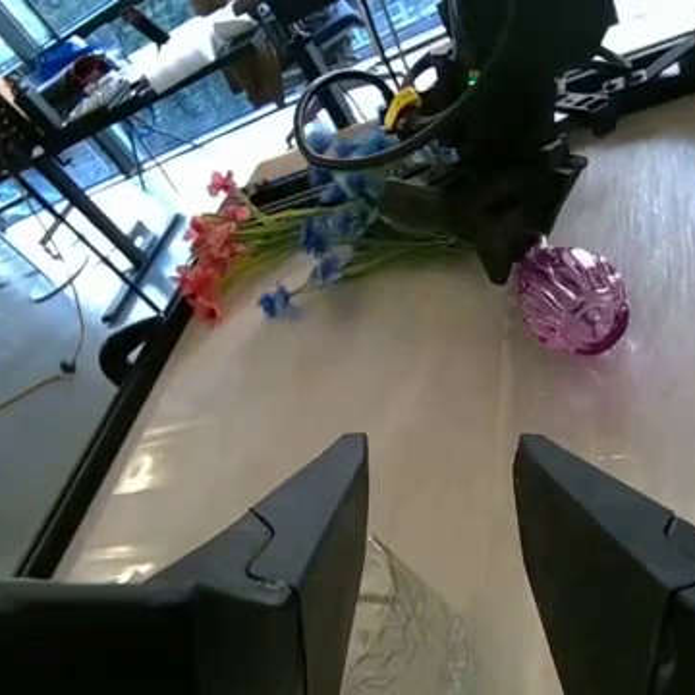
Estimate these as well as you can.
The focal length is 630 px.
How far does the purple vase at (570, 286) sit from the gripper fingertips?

0.264 m

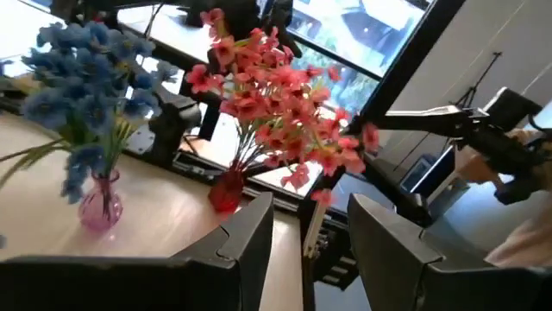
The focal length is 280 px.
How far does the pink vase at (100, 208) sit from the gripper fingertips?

0.448 m

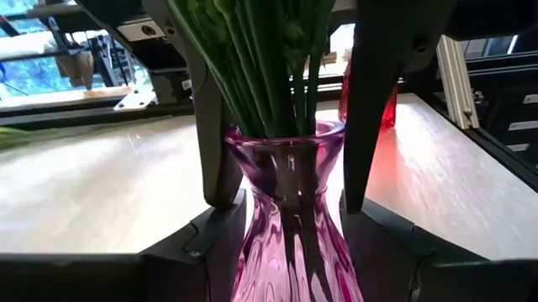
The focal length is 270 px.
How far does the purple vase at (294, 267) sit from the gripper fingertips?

0.025 m

